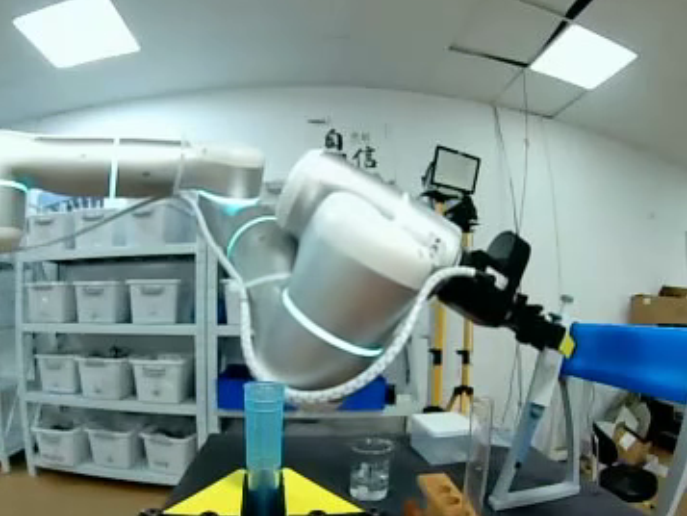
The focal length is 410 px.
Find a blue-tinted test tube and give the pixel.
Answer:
(262, 443)

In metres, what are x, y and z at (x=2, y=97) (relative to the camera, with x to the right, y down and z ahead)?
(-2.394, -1.366, 2.067)

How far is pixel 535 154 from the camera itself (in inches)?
115.20

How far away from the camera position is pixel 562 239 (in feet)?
9.354

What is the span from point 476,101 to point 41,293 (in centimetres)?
326.8

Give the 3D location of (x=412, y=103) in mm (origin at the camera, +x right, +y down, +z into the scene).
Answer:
(541, -1146, 2832)

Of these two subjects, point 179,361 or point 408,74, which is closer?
point 179,361

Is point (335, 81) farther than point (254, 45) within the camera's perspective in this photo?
Yes

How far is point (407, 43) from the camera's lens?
2268mm

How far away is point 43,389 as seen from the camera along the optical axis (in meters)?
1.826

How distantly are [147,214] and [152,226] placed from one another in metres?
0.076

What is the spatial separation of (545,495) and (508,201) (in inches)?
102.81

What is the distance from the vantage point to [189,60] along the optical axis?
230.1cm

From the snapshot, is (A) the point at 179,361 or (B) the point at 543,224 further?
(B) the point at 543,224

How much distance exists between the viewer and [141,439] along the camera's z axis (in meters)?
1.936

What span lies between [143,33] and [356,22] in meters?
1.227

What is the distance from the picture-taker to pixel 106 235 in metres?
1.982

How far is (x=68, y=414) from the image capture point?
6.810ft
